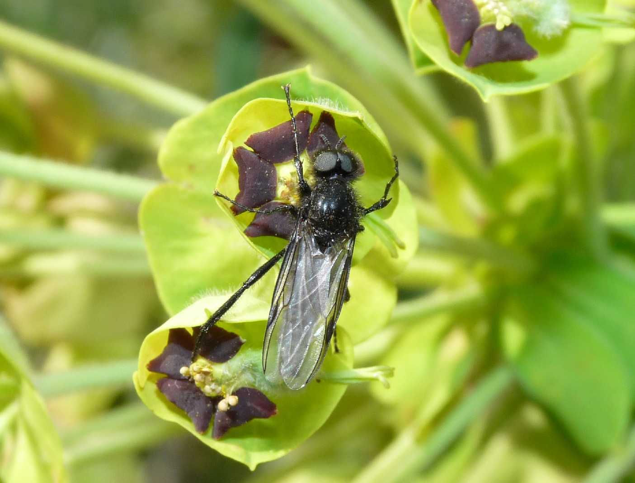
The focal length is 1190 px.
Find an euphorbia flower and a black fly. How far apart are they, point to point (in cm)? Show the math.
Euphorbia flower: pixel (266, 175), depth ≈ 5.3 cm
Black fly: pixel (307, 244), depth ≈ 5.7 cm
Offset in the image plane ≈ 0.4 cm
Depth offset = 5.7 - 5.3 = 0.4 cm
Distance = sqrt(offset in the image plane^2 + depth offset^2) = sqrt(0.4^2 + 0.4^2) = 0.6 cm
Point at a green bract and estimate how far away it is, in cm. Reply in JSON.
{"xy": [247, 360], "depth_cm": 5.2}
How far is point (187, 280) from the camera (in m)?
0.056
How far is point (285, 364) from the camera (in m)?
0.051
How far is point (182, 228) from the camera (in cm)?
5.7
